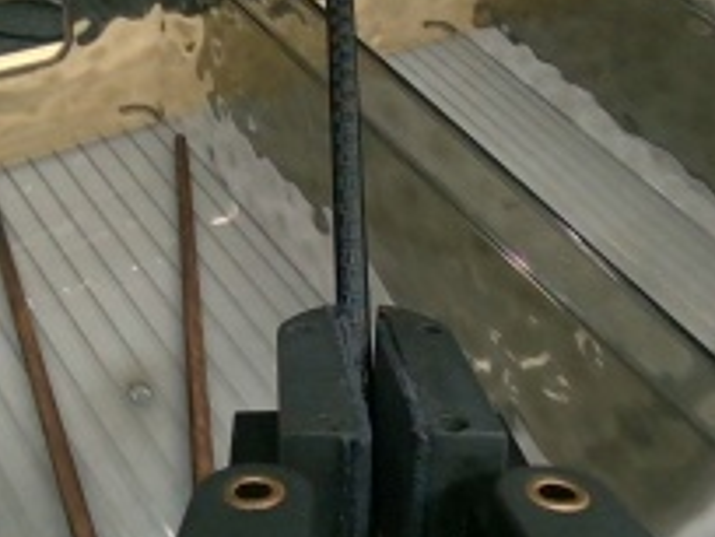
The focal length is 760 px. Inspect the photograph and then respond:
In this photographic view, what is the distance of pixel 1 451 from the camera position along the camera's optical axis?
0.677 feet

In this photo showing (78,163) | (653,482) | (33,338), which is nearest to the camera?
(653,482)

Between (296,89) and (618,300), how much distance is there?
118 millimetres

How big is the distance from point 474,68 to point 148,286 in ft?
0.721

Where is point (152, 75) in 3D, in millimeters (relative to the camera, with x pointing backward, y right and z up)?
(-305, -83, 77)

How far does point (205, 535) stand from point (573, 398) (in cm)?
15.1

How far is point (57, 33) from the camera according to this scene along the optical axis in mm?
274

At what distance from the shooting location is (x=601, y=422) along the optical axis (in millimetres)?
191

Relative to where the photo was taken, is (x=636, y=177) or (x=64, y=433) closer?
(x=64, y=433)

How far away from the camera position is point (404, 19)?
39.5 centimetres

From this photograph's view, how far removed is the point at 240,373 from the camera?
24.1cm

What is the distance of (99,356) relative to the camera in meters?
0.234

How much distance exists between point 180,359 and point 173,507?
0.051m

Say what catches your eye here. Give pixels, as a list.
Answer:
- black chopstick [345,149]

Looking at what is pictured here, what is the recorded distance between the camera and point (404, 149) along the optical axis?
23.4 centimetres

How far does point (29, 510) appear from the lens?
0.197 metres

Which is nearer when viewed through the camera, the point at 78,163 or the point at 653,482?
the point at 653,482

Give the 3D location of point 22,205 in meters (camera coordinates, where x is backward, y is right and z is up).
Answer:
(-0.268, -0.122, 0.023)
